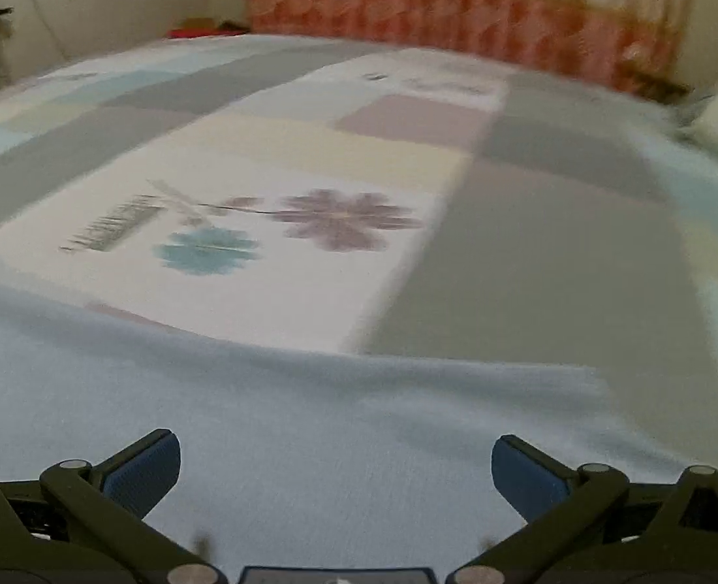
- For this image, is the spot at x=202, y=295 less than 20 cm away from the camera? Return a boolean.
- false
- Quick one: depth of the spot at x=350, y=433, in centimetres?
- 20.2 cm
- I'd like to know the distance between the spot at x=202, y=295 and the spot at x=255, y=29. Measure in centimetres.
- 259.0 cm
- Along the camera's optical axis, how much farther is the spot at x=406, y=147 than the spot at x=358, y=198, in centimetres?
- 10.5 cm
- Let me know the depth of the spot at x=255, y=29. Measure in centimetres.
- 237.4 cm
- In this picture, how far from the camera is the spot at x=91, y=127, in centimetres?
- 56.8 cm
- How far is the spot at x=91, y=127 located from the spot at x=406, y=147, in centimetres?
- 42.4 cm
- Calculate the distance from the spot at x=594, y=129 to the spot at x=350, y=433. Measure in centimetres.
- 70.9 cm
